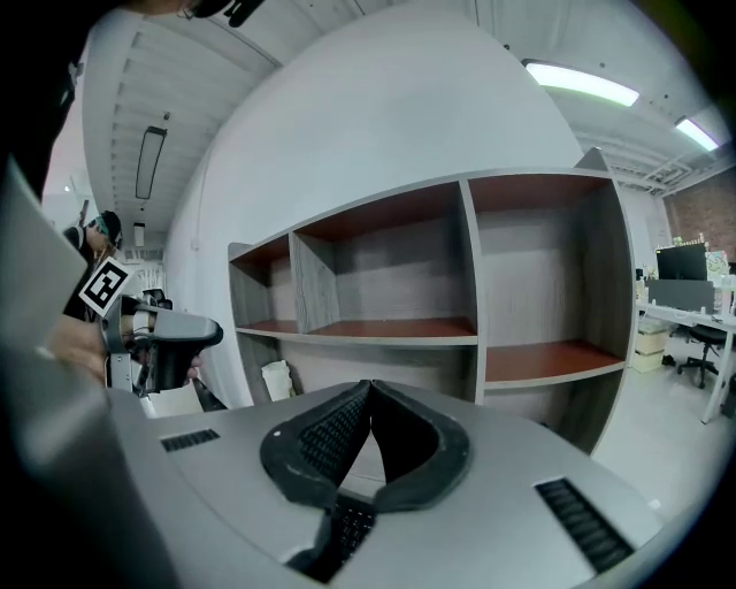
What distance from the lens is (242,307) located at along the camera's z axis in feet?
1.54

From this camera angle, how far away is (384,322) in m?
0.35

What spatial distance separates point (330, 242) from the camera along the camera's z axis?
415 mm

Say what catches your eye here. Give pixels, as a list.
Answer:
- keyboard (345, 528)

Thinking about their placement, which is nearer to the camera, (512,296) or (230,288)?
(512,296)

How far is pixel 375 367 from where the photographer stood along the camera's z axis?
403 mm

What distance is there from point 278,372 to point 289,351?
76 mm

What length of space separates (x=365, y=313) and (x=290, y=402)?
0.33 meters

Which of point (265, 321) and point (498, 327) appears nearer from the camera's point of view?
point (498, 327)

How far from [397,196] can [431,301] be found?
0.688 feet

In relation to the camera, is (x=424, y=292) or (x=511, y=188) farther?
(x=424, y=292)

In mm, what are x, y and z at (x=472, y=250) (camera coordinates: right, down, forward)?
(125, -54, 192)

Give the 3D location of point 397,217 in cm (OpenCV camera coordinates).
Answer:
(5.1, -14.3, 30.9)

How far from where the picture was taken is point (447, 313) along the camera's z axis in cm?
32.6

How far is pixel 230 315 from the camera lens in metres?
0.73

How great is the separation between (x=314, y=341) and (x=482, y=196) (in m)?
0.37

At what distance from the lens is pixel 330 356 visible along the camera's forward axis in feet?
1.50

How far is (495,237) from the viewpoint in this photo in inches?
10.88
